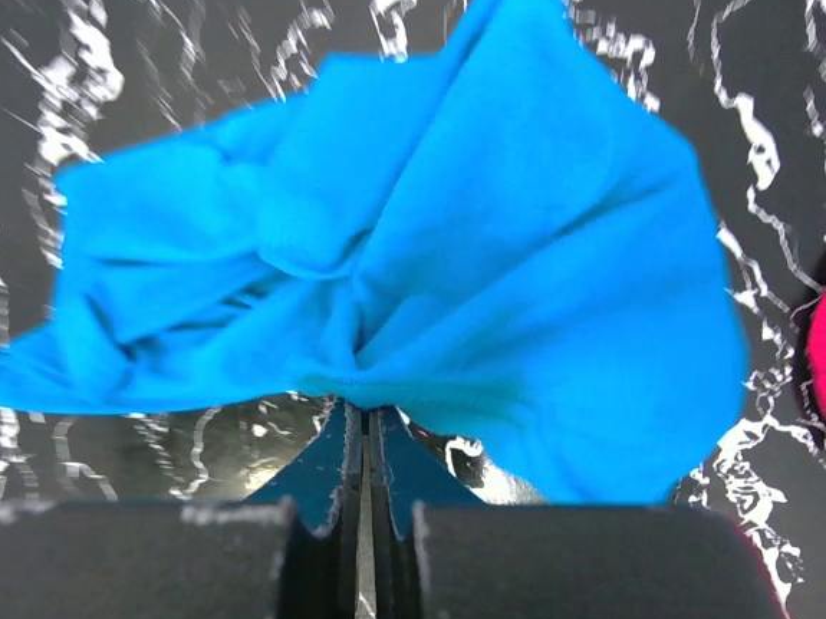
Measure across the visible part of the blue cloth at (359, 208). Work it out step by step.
Actual size ~ 36.1 cm
Opposite edges: (94, 163), (725, 271)
Size in the image = sqrt((725 - 94)**2 + (271 - 163)**2) = 640 px
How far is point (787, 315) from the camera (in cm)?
28.3
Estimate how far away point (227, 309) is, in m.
0.313
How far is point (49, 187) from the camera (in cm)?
36.0
